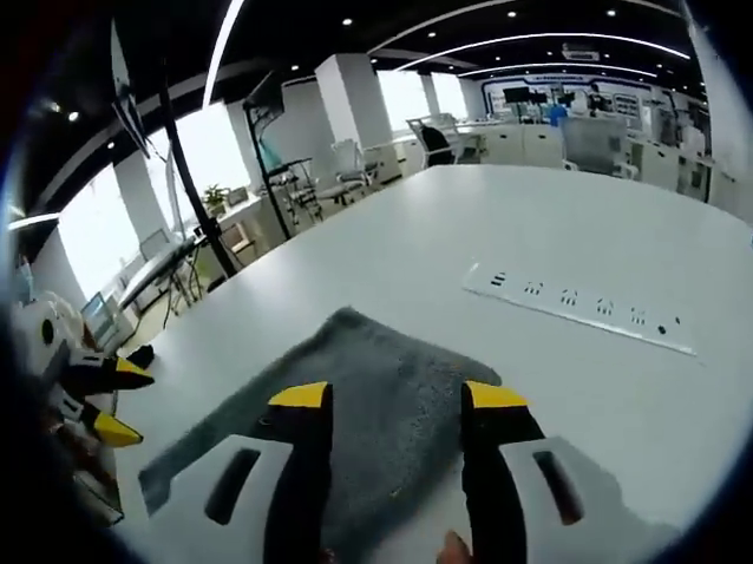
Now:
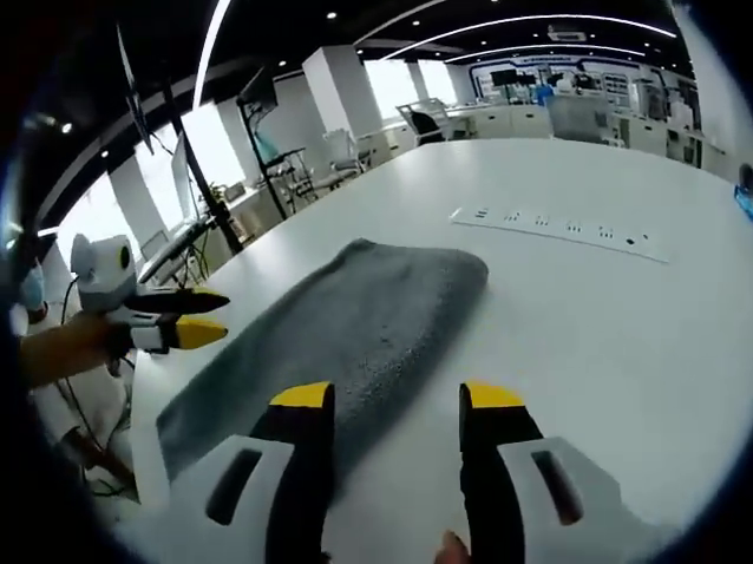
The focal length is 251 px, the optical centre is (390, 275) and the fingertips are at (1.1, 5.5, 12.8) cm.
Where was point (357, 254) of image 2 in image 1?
[344, 330]
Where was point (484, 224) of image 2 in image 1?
[501, 297]
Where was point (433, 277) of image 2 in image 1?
[435, 386]
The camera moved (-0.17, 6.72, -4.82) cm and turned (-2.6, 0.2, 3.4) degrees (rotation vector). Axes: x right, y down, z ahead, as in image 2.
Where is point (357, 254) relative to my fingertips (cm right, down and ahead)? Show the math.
Match in image 1: (344, 330)
Lens distortion: small
Corrected for the turn = (344, 330) rotated by (2.6, -0.2, -3.4) degrees = (346, 321)
Shift in y = 321 − 254 = 67 px
Pixels from centre = 321 − 275 = 46 px
Depth = (focal length × move down − pixels from centre × move ahead) / shift = (251 × 6.72 − 46 × (-4.82)) / 67 = (1686.72 − (-221.72)) / 67 = 1908.44 / 67 = 28.5 cm
Right of the camera = (x − centre x) × depth / focal length = (357 − 390) × 28.5 / 251 = -3.7 cm
Down from the camera = (y − centre y) × depth / focal length = (254 − 275) × 28.5 / 251 = -2.4 cm
From the fingertips = (right, down, depth) − fingertips = (-3.7, -2.4, 28.5) − (1.1, 5.5, 12.8) = (-4.8, -7.9, 15.7) cm
Would the fingertips close on that exact spot? no
